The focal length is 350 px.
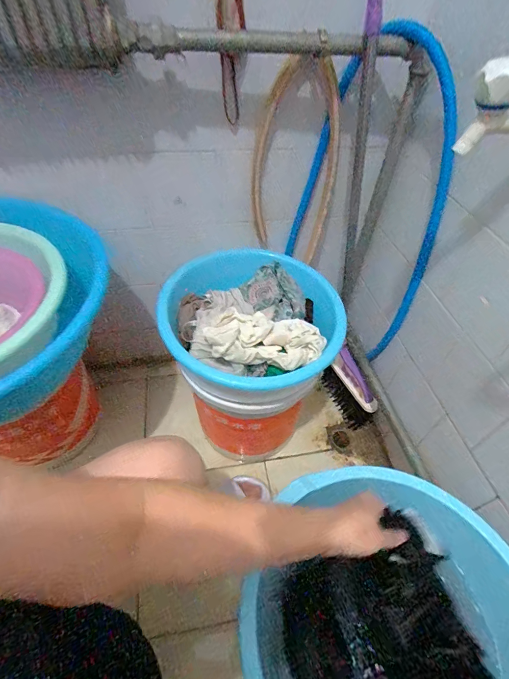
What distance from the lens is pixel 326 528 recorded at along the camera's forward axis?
0.35 m

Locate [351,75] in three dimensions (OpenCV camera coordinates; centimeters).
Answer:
(16.1, -43.6, 57.1)

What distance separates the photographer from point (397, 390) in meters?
0.80

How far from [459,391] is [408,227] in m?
0.37

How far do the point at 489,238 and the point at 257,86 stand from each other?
1.454 ft

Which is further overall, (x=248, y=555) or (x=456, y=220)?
(x=456, y=220)

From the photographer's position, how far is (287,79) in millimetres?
567

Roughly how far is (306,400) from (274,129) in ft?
2.21

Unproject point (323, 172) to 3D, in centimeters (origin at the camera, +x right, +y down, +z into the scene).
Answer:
(14.4, -34.4, 71.5)

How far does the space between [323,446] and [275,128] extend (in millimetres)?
738

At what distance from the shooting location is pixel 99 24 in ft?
1.32

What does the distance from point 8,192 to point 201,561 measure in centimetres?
76.0

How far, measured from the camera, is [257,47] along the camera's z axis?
51.6cm

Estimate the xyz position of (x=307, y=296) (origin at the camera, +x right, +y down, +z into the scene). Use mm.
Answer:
(111, -91, 729)

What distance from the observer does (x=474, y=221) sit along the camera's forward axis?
0.54 metres

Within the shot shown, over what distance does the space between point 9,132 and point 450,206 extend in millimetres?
745

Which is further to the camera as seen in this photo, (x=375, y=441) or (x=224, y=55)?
(x=375, y=441)

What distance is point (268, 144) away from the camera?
66.6cm

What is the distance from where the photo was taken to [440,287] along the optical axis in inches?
24.61

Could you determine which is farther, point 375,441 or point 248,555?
point 375,441

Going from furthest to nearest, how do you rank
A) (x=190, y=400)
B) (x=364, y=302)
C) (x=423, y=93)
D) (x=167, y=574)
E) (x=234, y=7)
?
1. (x=190, y=400)
2. (x=364, y=302)
3. (x=423, y=93)
4. (x=234, y=7)
5. (x=167, y=574)

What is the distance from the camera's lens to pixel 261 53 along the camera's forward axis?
1.722 feet

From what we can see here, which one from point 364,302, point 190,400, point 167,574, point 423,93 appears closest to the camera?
point 167,574
